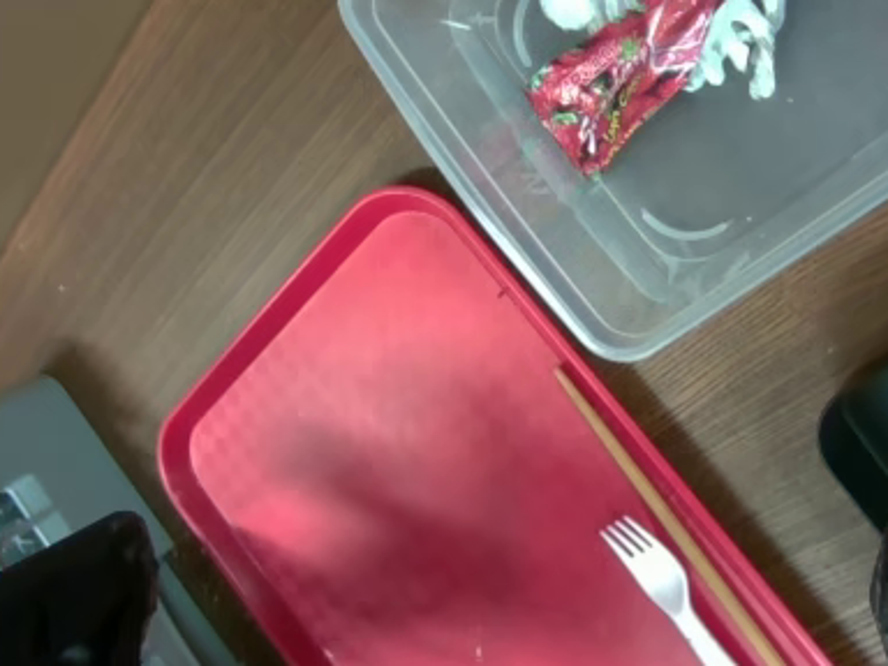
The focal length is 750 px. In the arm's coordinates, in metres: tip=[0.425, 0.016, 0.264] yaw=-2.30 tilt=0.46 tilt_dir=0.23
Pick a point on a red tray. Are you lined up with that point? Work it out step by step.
Red tray: at (398, 486)
Where the gripper would land: (712, 296)
Error right in the picture ≈ -0.187 m
Error up in the picture ≈ -0.147 m
Picture right, in the arm's axes = (cos(yaw), sin(yaw)) = (cos(-2.30), sin(-2.30)) = (-0.666, -0.746)
Picture up, in the arm's axes = (-sin(yaw), cos(yaw)) = (0.746, -0.666)
Move = error right × picture right + error up × picture up = -0.187 × (-0.666, -0.746) + (-0.147) × (0.746, -0.666) = (0.015, 0.237) m
Target = tip + move = (0.425, 0.016) + (0.015, 0.237) = (0.440, 0.253) m
Distance to move = √(0.015² + 0.237²) = 0.237 m
Lined up (within 0.02 m)? 0.237 ≥ 0.02, so no
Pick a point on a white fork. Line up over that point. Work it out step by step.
White fork: at (650, 563)
Where the gripper would land: (712, 296)
Error right in the picture ≈ -0.036 m
Error up in the picture ≈ -0.158 m
Picture right, in the arm's axes = (cos(yaw), sin(yaw)) = (cos(-2.30), sin(-2.30)) = (-0.666, -0.746)
Picture up, in the arm's axes = (-sin(yaw), cos(yaw)) = (0.746, -0.666)
Move = error right × picture right + error up × picture up = -0.036 × (-0.666, -0.746) + (-0.158) × (0.746, -0.666) = (-0.094, 0.132) m
Target = tip + move = (0.425, 0.016) + (-0.094, 0.132) = (0.331, 0.148) m
Distance to move = √((-0.094)² + 0.132²) = 0.162 m
Lined up already (within 0.02 m)? 0.162 ≥ 0.02, so no
